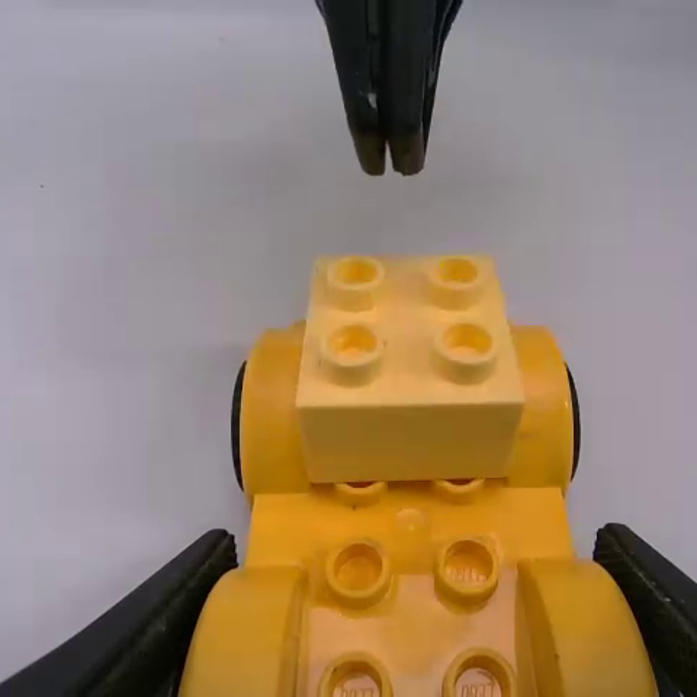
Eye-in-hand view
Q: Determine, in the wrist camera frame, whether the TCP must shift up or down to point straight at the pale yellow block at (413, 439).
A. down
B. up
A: B
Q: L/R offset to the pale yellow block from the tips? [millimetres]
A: Left by 1 mm
